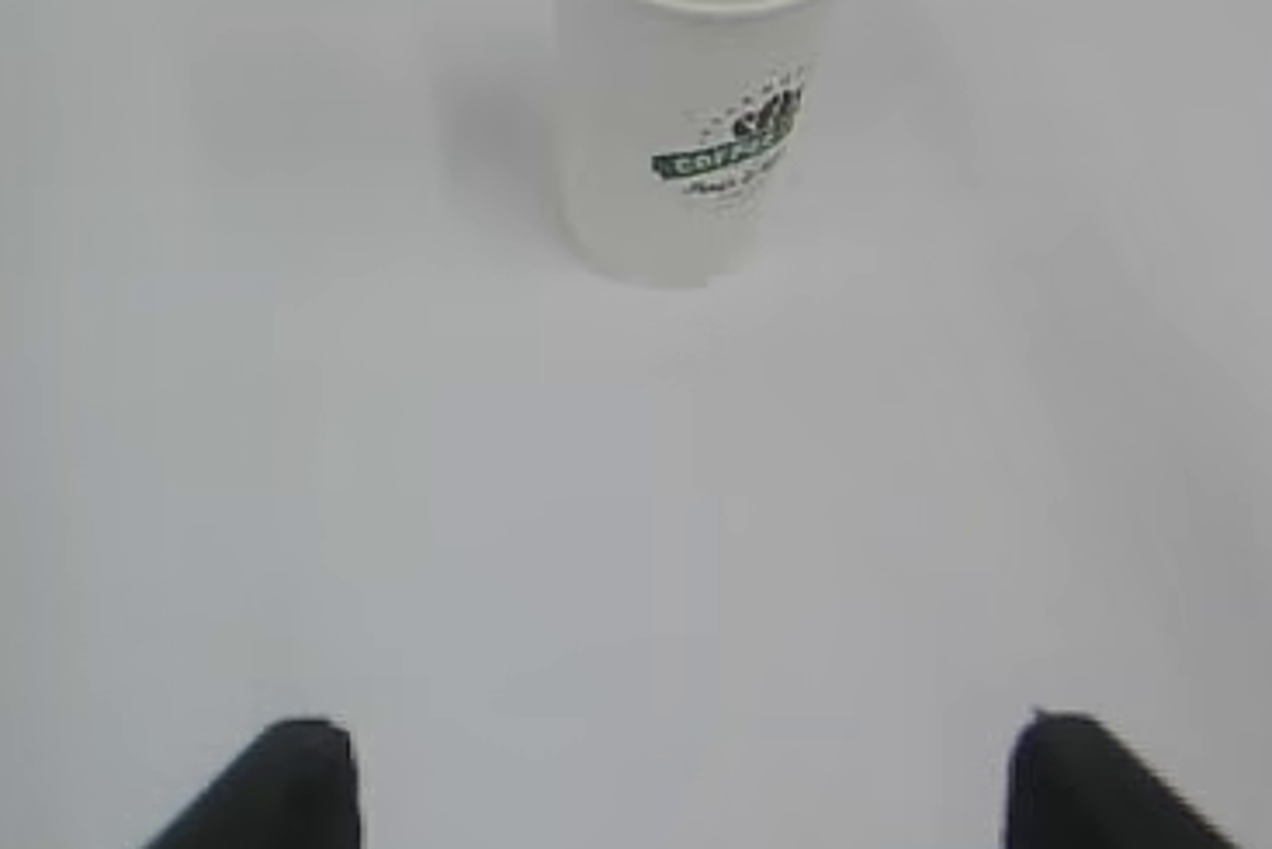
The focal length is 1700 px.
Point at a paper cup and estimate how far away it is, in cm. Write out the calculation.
Position in the image: (705, 39)
Opposite edges: (557, 47), (827, 37)
Apparent span = sqrt((827 - 557)^2 + (47 - 37)^2) = 270 px
Real span: about 7.2 cm
Depth = focal length * real span / apparent span = 1700 * 7.2 / 270 = 45.3 cm
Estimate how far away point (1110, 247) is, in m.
0.540
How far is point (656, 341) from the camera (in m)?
0.498
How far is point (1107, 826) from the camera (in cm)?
9.8
